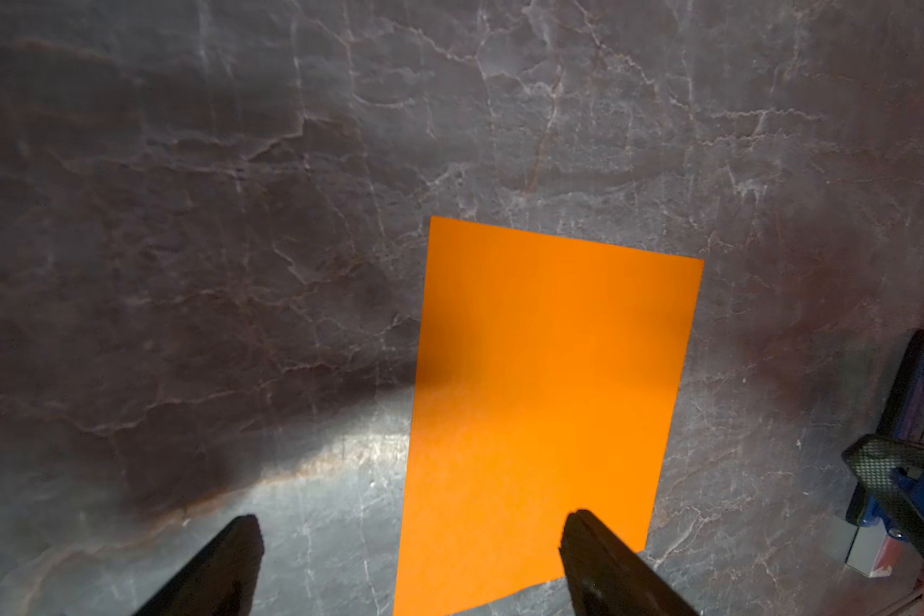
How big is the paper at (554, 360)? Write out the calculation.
Real size ≈ 14.6 cm
Edge pixels: (533, 585), (567, 238)
Size in pixels = √((567 − 533)² + (585 − 238)²) = 349 px
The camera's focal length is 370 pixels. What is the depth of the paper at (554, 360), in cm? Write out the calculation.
Depth = focal length × real size ÷ size in pixels = 370 × 14.6 ÷ 349 = 15.5 cm
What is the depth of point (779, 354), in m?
0.22
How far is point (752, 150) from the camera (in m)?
0.17
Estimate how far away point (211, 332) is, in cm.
10.0
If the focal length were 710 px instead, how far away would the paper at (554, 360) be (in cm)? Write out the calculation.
Depth = focal length × real size ÷ size in pixels = 710 × 14.6 ÷ 349 = 29.7 cm
